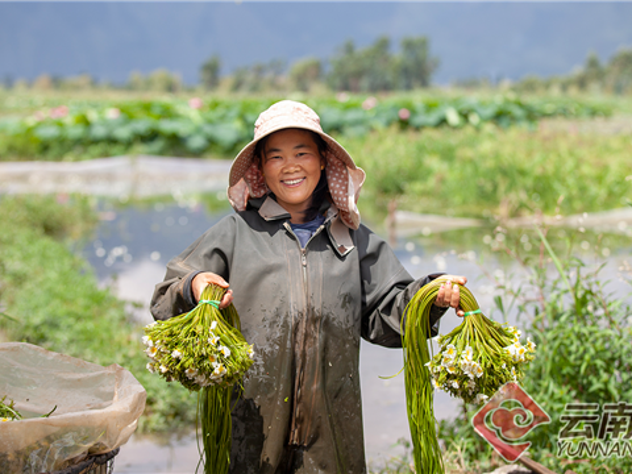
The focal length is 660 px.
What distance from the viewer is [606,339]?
2.78 m

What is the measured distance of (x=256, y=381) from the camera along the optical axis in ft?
6.28

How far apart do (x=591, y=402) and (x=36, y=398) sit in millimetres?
2151

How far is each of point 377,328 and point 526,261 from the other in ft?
3.87

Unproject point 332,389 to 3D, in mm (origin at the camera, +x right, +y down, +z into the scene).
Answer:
(48, 449, 1937)

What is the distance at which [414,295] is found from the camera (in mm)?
1861

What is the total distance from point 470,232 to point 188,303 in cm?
593

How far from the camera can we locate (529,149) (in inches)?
384

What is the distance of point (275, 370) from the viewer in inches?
74.8

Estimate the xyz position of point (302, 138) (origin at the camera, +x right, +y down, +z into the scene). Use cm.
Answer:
(-4, -31, 206)

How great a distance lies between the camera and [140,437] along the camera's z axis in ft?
10.1

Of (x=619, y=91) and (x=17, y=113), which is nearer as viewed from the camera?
(x=17, y=113)

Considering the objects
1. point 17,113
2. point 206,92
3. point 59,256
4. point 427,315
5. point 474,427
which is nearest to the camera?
point 427,315

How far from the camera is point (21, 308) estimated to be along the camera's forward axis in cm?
423

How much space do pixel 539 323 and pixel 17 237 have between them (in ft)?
16.9

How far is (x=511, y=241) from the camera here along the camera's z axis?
6.83 m

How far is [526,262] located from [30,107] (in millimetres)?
25547

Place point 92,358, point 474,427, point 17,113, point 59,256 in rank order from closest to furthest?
point 474,427 < point 92,358 < point 59,256 < point 17,113

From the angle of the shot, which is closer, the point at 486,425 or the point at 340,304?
the point at 340,304

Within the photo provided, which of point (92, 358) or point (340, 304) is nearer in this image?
point (340, 304)

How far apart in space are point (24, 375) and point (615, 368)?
231 cm

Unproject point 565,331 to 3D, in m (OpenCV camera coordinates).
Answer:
(1.03, 0.39, 2.73)

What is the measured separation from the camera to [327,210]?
7.00 feet
